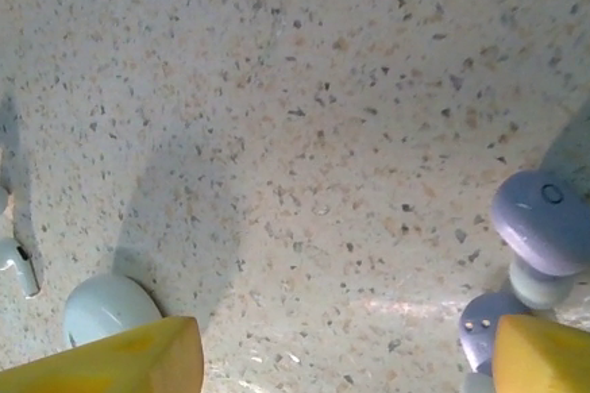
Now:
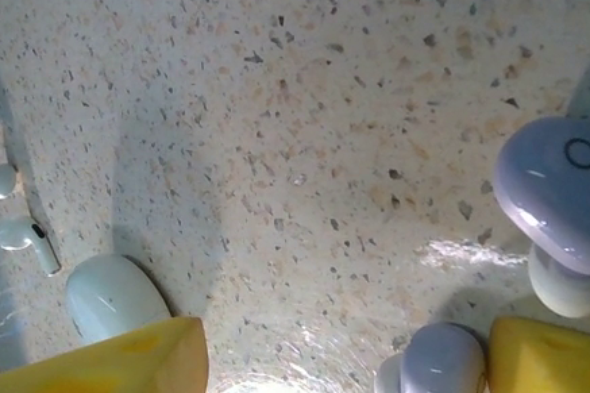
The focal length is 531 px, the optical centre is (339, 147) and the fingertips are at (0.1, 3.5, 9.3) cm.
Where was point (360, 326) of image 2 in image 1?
[361, 333]
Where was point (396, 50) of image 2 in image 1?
[419, 117]
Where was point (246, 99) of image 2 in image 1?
[284, 143]
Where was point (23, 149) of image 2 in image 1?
[24, 173]
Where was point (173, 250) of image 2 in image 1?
[182, 271]
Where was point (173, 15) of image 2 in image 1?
[226, 71]
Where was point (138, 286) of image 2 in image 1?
[140, 304]
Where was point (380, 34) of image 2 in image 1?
[408, 104]
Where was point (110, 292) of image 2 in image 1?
[117, 307]
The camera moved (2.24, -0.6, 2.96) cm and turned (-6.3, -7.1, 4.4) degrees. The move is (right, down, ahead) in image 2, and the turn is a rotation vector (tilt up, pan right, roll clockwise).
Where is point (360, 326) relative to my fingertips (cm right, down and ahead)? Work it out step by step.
In image 1: (361, 333)
Lens distortion: small
Without the rotation = (361, 333) rotated by (6.3, 7.1, -4.4) degrees = (438, 267)
Shift in x = 438 - 360 = 78 px
Pixels from centre = 438 - 339 = 99 px
Depth = (focal length * move right - pixels from centre * move ahead) / shift = (531 * 2.24 - 99 * 2.96) / 78 = (1189.44 - 293.04) / 78 = 896.4 / 78 = 11.5 cm
Right of the camera = (x - centre x) * depth / focal length = (360 - 339) * 11.5 / 531 = 0.5 cm
Down from the camera = (y - centre y) * depth / focal length = (326 - 147) * 11.5 / 531 = 3.9 cm
From the fingertips = (right, down, depth) - fingertips = (0.5, 3.9, 11.5) - (0.1, 3.5, 9.3) = (0.4, 0.4, 2.2) cm
Would closing now pinch that exact spot? no
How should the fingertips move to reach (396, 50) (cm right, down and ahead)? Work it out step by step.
In image 1: (419, 117)
Lens distortion: small
Without the rotation = (419, 117) rotated by (6.3, 7.1, -4.4) degrees = (485, 47)
Shift in x = 485 - 396 = 89 px
Pixels from centre = 485 - 339 = 146 px
Depth = (focal length * move right - pixels from centre * move ahead) / shift = (531 * 2.24 - 146 * 2.96) / 89 = (1189.44 - 432.16) / 89 = 757.28 / 89 = 8.5 cm
Right of the camera = (x - centre x) * depth / focal length = (396 - 339) * 8.5 / 531 = 0.9 cm
Down from the camera = (y - centre y) * depth / focal length = (50 - 147) * 8.5 / 531 = -1.6 cm
From the fingertips = (right, down, depth) - fingertips = (0.9, -1.6, 8.5) - (0.1, 3.5, 9.3) = (0.8, -5.1, -0.8) cm
Would closing now pinch that exact spot? no
